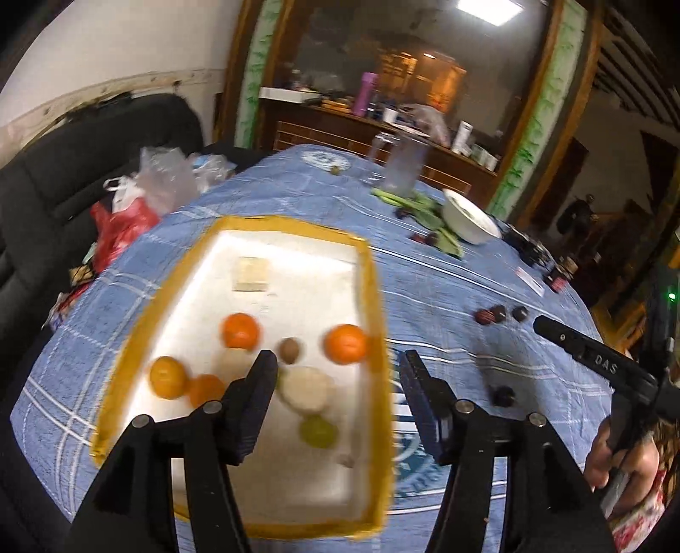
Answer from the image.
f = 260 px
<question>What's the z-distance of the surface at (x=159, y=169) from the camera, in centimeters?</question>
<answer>49.8 cm.</answer>
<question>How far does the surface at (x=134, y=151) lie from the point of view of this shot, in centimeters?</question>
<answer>66.0 cm.</answer>
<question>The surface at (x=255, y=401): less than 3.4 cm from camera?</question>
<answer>No.</answer>
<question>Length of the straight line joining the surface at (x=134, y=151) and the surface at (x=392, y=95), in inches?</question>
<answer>46.1 in.</answer>
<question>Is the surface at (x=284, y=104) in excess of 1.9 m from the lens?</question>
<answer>No.</answer>
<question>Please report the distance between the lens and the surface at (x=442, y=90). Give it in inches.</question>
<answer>36.4 in.</answer>
